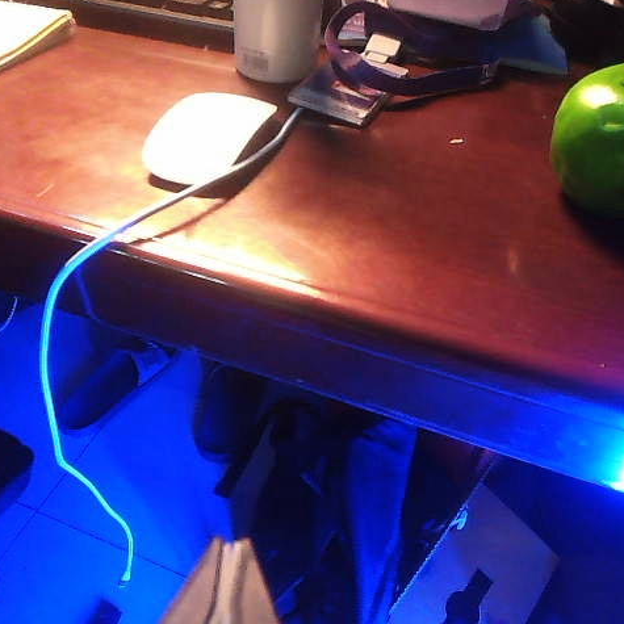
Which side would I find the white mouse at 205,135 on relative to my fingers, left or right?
Left
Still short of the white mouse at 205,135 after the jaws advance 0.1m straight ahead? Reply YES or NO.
YES
